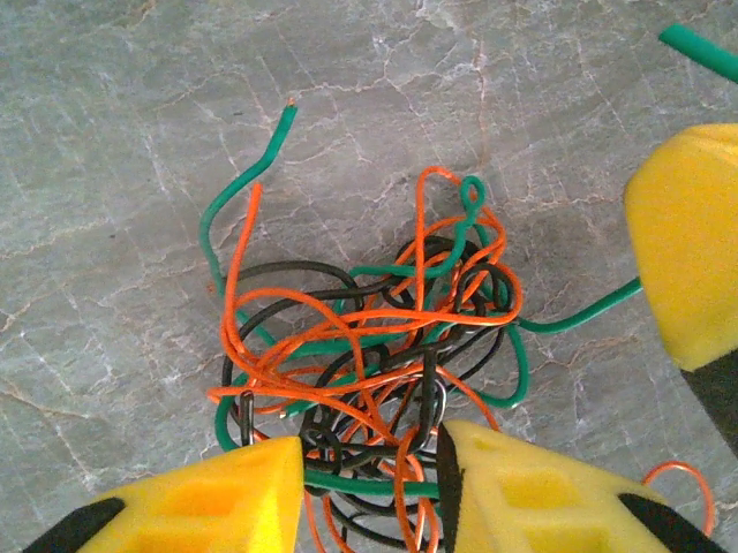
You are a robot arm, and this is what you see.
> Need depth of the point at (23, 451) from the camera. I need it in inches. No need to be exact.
About 5 in
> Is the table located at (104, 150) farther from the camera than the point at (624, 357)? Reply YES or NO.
NO
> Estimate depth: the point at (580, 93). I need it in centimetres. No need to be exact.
About 16 cm
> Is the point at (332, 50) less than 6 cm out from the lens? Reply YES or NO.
NO
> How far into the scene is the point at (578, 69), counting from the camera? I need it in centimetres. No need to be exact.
About 16 cm
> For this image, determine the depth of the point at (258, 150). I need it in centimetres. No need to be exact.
About 14 cm
